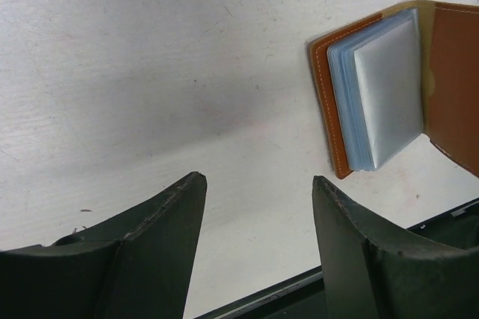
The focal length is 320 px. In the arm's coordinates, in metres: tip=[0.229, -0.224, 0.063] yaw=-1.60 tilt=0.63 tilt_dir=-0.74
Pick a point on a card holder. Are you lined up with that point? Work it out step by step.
Card holder: at (477, 39)
Where the gripper would land if it went straight down: (221, 137)
Gap right in the image ≈ 0.131 m
Gap up in the image ≈ 0.058 m
Image right, in the arm's axes = (cos(yaw), sin(yaw)) = (cos(-1.60), sin(-1.60)) = (-0.029, -1.000)
Image up, in the arm's axes = (-sin(yaw), cos(yaw)) = (1.000, -0.029)
Move = gap right * image right + gap up * image up = 0.131 * (-0.029, -1.000) + 0.058 * (1.000, -0.029) = (0.054, -0.133) m
Goal = tip + move = (0.229, -0.224) + (0.054, -0.133) = (0.283, -0.357) m
Length of the move = sqrt(0.054^2 + (-0.133)^2) = 0.144 m
Lined up (within 0.02 m)? 0.144 >= 0.02, so no
